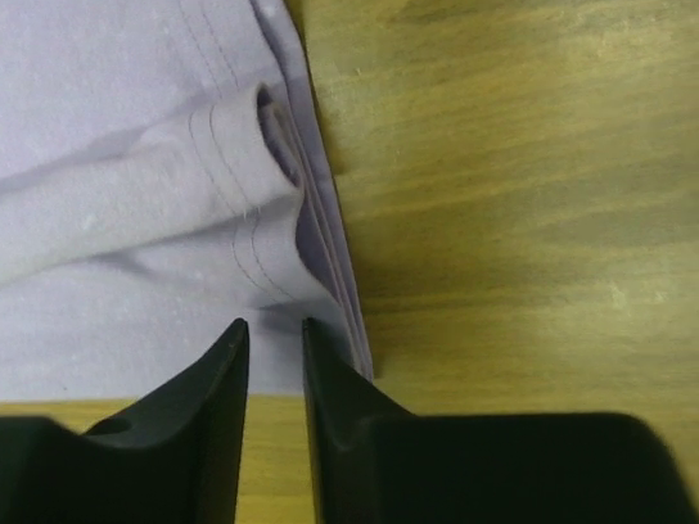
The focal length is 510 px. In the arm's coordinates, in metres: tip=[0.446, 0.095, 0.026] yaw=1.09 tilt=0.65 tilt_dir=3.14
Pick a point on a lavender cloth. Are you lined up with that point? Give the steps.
Lavender cloth: pixel (106, 184)
Where the gripper would land if it went straight down: (279, 322)
Gap right in the picture ≈ -0.047 m
Gap up in the picture ≈ 0.042 m
Picture right, in the arm's axes = (cos(yaw), sin(yaw)) = (cos(1.09), sin(1.09)) = (0.462, 0.887)
Picture up, in the arm's axes = (-sin(yaw), cos(yaw)) = (-0.887, 0.462)
Move = gap right * picture right + gap up * picture up = -0.047 * (0.462, 0.887) + 0.042 * (-0.887, 0.462) = (-0.059, -0.022) m
Goal = tip + move = (0.446, 0.095) + (-0.059, -0.022) = (0.387, 0.073) m
Distance to move = sqrt((-0.059)^2 + (-0.022)^2) = 0.063 m
Lined up (within 0.02 m)? 0.063 >= 0.02, so no
